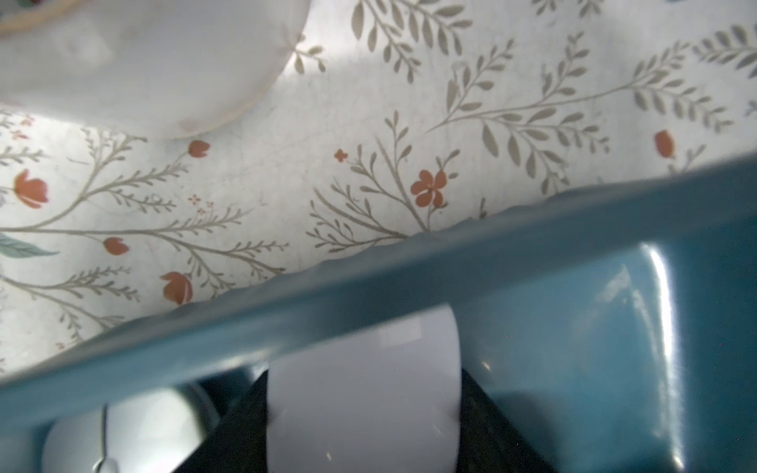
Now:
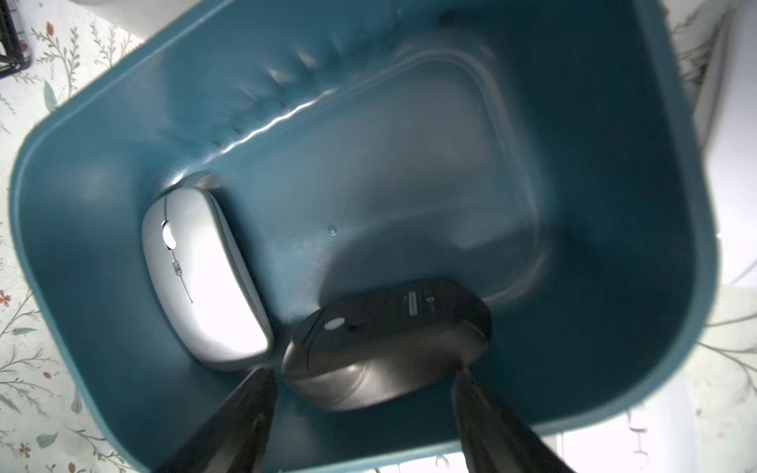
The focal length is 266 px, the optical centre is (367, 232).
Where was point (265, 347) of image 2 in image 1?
out of view
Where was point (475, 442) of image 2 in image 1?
on the gripper
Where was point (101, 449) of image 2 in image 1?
out of view
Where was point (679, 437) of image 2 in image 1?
out of view
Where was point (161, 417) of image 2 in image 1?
out of view
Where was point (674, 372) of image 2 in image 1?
out of view
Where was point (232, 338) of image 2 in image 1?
out of view
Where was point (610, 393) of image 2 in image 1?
out of view
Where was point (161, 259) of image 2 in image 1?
out of view
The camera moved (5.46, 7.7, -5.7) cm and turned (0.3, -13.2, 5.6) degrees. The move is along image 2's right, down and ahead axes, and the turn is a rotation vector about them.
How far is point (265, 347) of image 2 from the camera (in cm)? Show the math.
Same point in image 1: out of view, so can't triangulate
Depth by eye ≈ 16.0 cm
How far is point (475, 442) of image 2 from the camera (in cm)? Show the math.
Same point in image 1: it moves with the camera, so can't triangulate
Depth by eye ≈ 8.1 cm
